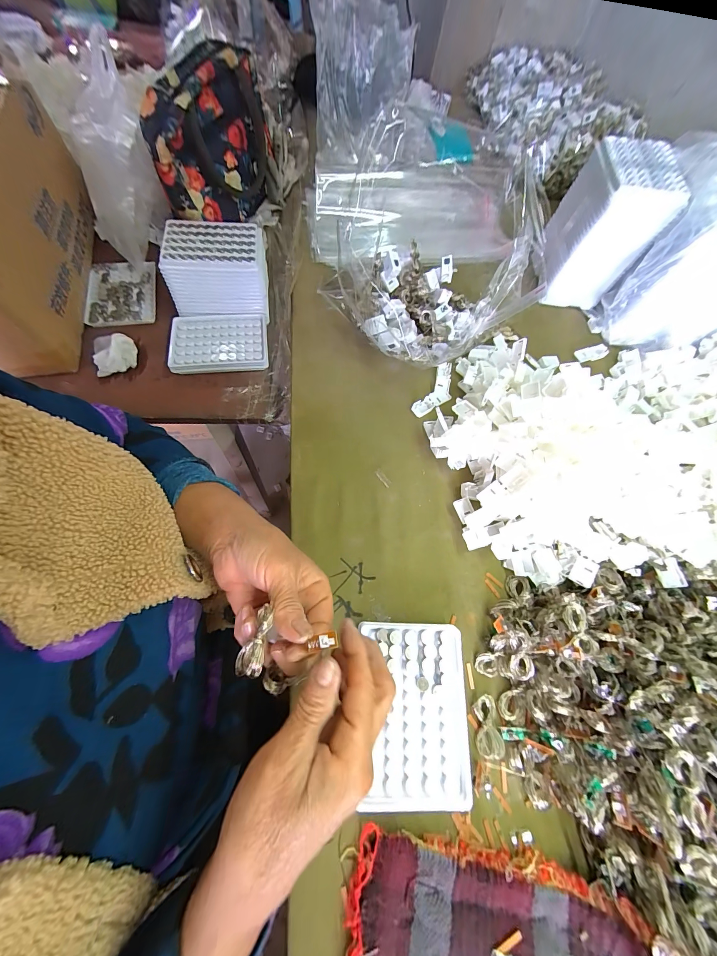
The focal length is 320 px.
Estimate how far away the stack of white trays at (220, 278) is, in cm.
45.8
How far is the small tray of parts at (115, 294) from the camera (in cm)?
47.9
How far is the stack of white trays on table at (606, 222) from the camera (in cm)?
47.2
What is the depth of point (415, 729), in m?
0.263
